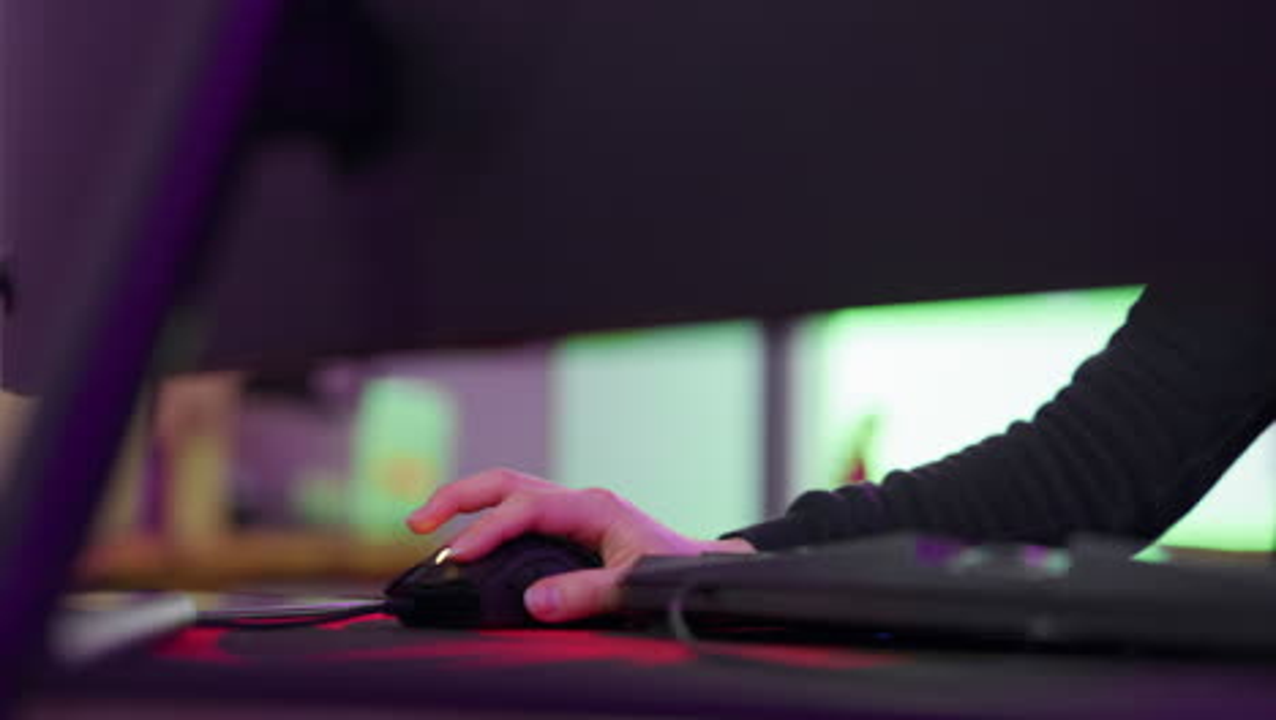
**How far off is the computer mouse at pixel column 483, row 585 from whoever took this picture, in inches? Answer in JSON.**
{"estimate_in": 36.1}

